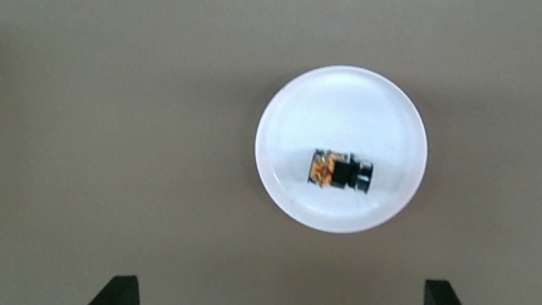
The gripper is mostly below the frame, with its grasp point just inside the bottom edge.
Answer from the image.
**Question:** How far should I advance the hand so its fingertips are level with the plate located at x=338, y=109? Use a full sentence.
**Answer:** The axial distance from the jaws to the plate located at x=338, y=109 is 36.8cm.

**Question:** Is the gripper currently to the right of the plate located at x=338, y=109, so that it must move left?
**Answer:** No.

